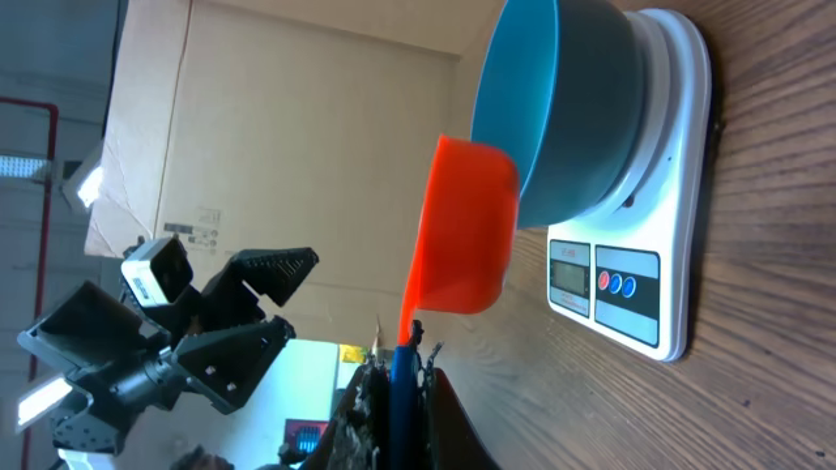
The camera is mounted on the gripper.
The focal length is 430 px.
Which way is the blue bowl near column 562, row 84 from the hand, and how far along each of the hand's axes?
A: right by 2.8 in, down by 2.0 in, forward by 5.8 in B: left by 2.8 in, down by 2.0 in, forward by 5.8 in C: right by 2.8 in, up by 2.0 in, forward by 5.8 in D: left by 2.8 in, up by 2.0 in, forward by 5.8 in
C
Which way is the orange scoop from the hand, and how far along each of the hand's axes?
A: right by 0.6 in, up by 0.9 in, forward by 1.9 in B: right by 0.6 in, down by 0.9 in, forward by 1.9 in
A
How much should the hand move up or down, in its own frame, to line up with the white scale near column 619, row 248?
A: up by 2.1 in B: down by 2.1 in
B
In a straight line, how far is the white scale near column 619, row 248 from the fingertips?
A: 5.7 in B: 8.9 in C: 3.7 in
B
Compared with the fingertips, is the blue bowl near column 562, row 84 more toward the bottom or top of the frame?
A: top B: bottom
A
